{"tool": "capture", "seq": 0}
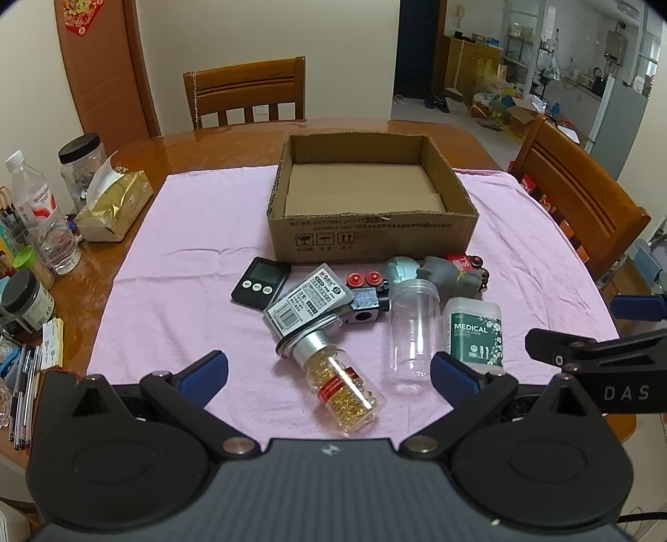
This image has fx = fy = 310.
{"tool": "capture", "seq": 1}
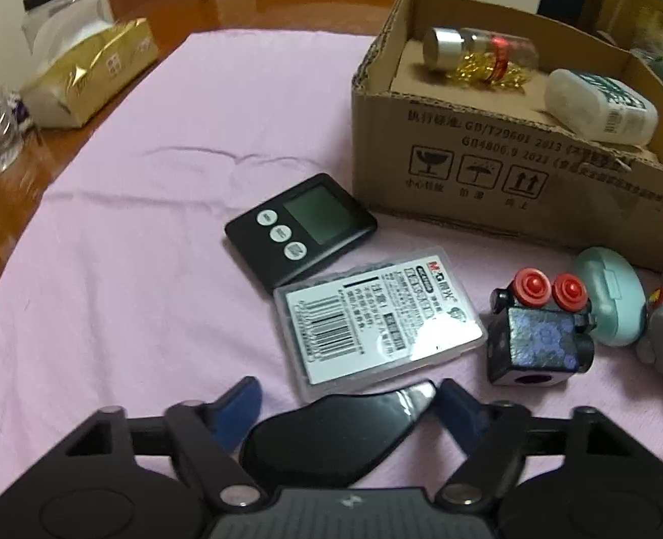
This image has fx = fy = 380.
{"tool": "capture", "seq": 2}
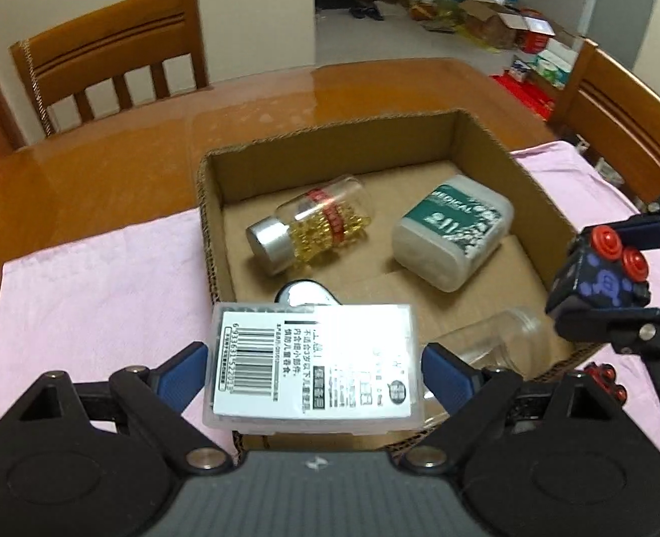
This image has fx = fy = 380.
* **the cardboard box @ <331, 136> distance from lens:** 0.314 m
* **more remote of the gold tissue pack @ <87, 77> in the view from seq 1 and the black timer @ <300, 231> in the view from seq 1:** the gold tissue pack
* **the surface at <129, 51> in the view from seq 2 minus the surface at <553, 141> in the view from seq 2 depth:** 0.120 m
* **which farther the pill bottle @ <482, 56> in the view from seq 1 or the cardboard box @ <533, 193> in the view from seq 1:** the pill bottle
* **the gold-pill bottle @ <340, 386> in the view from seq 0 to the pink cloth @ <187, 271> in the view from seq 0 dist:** 0.261 m
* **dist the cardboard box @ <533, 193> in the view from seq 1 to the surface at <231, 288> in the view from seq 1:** 0.163 m
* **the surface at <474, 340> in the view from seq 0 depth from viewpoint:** 0.281 m
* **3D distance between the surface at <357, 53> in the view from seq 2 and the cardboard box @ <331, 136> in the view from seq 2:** 2.384 m
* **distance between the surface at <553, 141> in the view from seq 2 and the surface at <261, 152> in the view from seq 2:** 0.409 m
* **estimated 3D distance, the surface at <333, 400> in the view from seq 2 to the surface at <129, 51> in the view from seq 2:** 0.743 m
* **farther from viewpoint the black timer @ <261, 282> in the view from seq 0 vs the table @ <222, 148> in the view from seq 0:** the table
